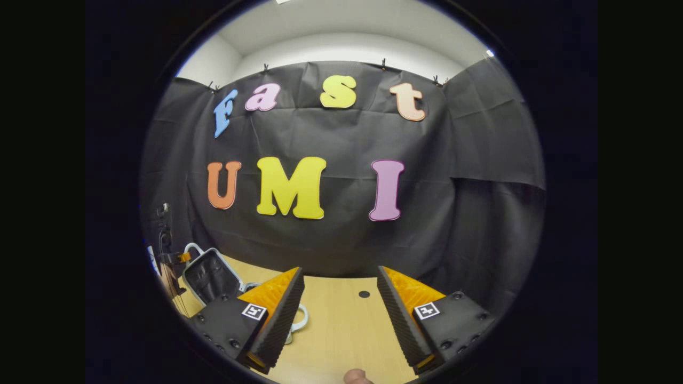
Query: please estimate depth for the point at (306, 290)
In millimeters, please.
Result: about 665 millimetres
Query: Compute the depth of the point at (362, 231) in camera coordinates. In millimeters, please.
Result: about 766 millimetres
Query: Please tell me the depth of the point at (229, 173) as seen from the camera. In millimeters, please.
Result: about 783 millimetres
Query: Taking depth into account, what's the distance between the point at (306, 290) and the point at (362, 231) (millimeters)?
Result: about 435 millimetres
Query: If I'm looking through this camera, how far away is the point at (451, 168) (millimeters)?
Result: about 778 millimetres
